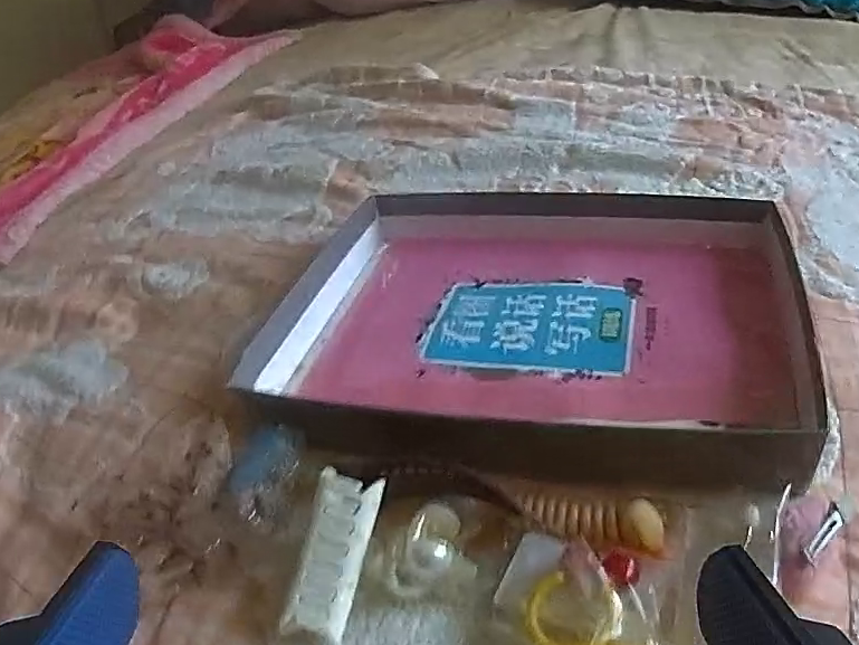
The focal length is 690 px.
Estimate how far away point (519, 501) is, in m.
0.30
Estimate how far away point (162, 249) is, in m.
0.58
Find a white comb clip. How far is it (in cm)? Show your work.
Position in the image: (342, 528)
Endpoints: (310, 634), (353, 478)
Apparent size = sqrt((353 - 310)**2 + (634 - 478)**2) = 162 px
Actual size ~ 6.9 cm
Distance = focal length * actual size / apparent size = 690 * 6.9 / 162 = 29.4 cm
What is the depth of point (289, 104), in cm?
83.2
